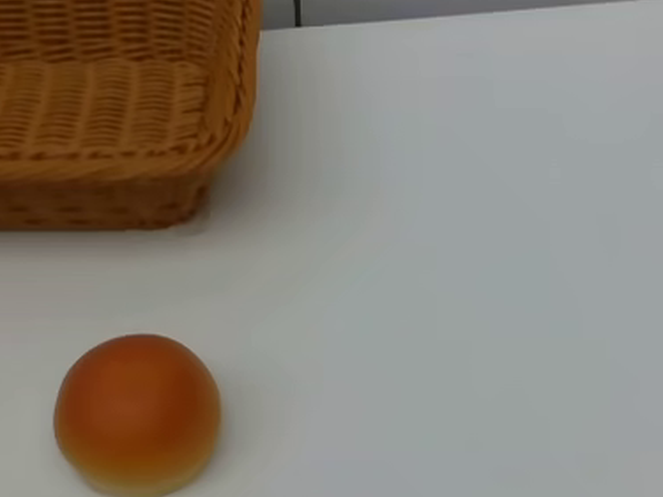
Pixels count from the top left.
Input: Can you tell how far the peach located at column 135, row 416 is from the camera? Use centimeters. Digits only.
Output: 40.8
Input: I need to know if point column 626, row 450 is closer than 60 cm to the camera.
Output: yep
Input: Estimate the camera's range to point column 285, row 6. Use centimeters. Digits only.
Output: 71.7
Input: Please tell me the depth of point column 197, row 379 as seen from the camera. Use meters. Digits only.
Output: 0.431
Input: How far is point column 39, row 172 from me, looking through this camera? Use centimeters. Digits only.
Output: 48.9
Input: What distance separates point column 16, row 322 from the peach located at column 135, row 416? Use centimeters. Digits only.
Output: 12.5
